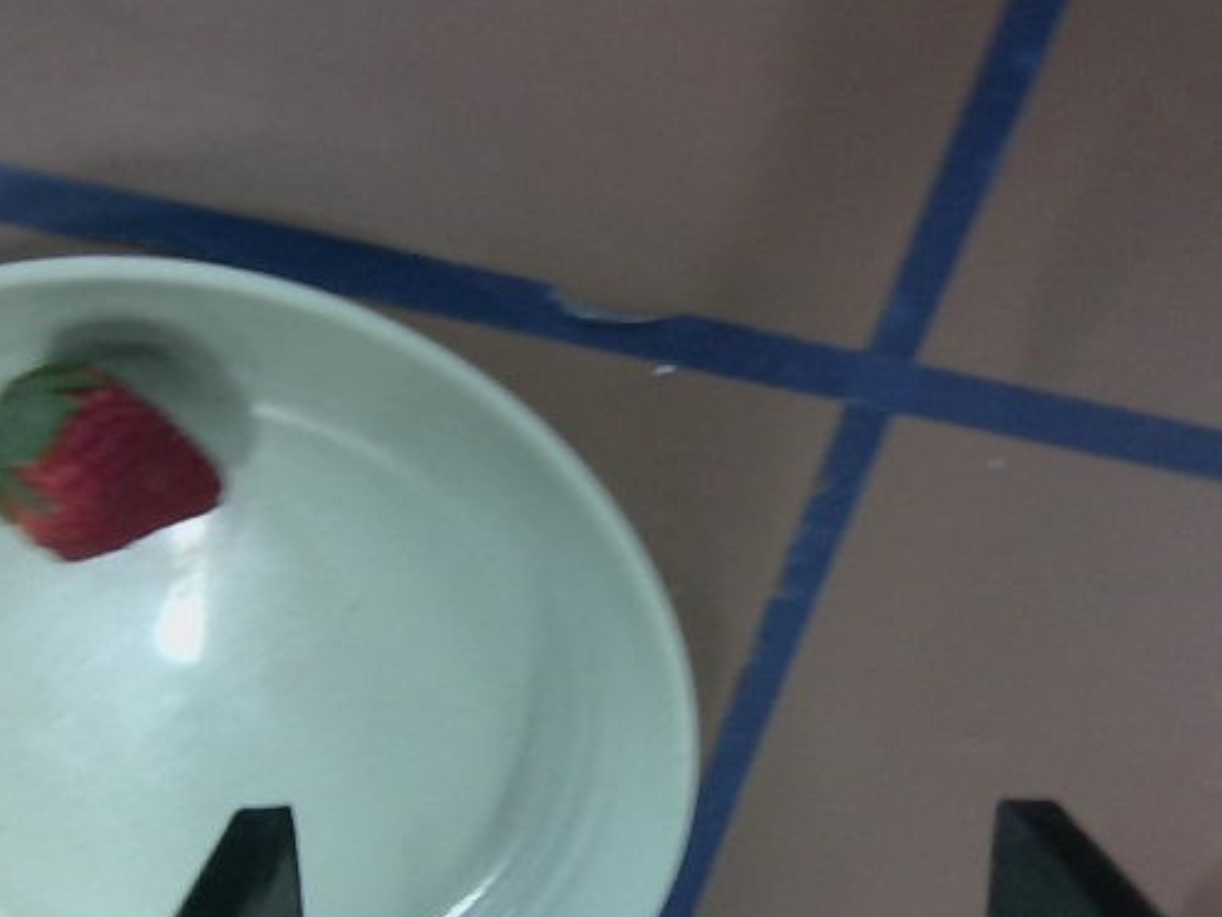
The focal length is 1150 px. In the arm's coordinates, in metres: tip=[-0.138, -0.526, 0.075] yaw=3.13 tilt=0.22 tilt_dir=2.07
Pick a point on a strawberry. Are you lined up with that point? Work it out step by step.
Strawberry: at (87, 469)
Going straight down, the gripper lands at: (592, 626)
Error right in the image ≈ -0.084 m
Error up in the image ≈ 0.037 m
Image right, in the arm's axes = (cos(yaw), sin(yaw)) = (cos(3.13), sin(3.13)) = (-1.000, 0.012)
Image up, in the arm's axes = (-sin(yaw), cos(yaw)) = (-0.012, -1.000)
Move = error right * image right + error up * image up = -0.084 * (-1.000, 0.012) + 0.037 * (-0.012, -1.000) = (0.084, -0.038) m
Target = tip + move = (-0.138, -0.526) + (0.084, -0.038) = (-0.054, -0.564) m
Distance to move = sqrt(0.084^2 + (-0.038)^2) = 0.092 m
Lined up (within 0.02 m)? 0.092 >= 0.02, so no
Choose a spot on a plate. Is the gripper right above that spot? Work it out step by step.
Plate: at (410, 642)
Going straight down, the gripper lands at: (592, 626)
Error right in the image ≈ -0.035 m
Error up in the image ≈ -0.006 m
Image right, in the arm's axes = (cos(yaw), sin(yaw)) = (cos(3.13), sin(3.13)) = (-1.000, 0.012)
Image up, in the arm's axes = (-sin(yaw), cos(yaw)) = (-0.012, -1.000)
Move = error right * image right + error up * image up = -0.035 * (-1.000, 0.012) + (-0.006) * (-0.012, -1.000) = (0.035, 0.006) m
Target = tip + move = (-0.138, -0.526) + (0.035, 0.006) = (-0.103, -0.520) m
Distance to move = sqrt(0.035^2 + 0.006^2) = 0.036 m
Lined up (within 0.02 m)? 0.036 >= 0.02, so no
